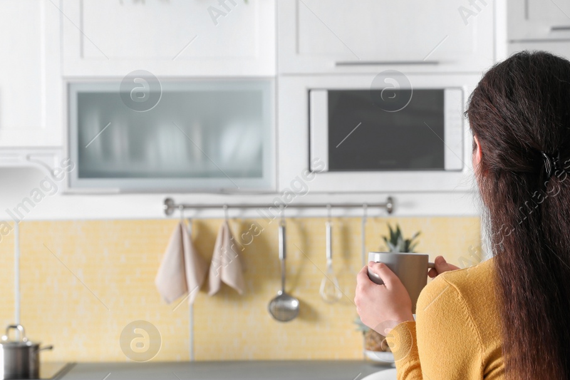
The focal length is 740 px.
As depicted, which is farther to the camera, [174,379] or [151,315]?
[151,315]

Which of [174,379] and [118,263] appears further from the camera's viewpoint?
[118,263]

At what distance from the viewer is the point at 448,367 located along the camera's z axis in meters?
0.92

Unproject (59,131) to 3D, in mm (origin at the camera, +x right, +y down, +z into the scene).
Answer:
(-776, -200, 2546)

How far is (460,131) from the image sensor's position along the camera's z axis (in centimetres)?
256

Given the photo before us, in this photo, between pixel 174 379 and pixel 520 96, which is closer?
pixel 520 96

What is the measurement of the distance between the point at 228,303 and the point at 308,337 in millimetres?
328

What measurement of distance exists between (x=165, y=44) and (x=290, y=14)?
0.44 meters

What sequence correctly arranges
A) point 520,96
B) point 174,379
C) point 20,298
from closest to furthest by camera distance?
point 520,96
point 174,379
point 20,298

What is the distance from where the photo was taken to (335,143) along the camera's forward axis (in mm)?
2557

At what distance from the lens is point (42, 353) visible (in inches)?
108

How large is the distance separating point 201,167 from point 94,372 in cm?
78

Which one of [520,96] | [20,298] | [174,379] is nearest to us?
[520,96]

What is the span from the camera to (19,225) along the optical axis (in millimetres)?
2785

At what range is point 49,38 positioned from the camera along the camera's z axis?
8.34 ft

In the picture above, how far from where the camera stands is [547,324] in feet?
2.93

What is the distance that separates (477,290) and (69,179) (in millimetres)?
1884

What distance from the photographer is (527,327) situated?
89cm

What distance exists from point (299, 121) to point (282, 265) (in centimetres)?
57

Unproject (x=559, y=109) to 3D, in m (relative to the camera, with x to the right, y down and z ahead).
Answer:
(0.34, -0.10, 0.93)

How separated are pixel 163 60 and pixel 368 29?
0.71m

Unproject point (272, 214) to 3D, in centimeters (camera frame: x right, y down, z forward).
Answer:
(-5, 9, 277)

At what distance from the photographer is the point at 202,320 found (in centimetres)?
279
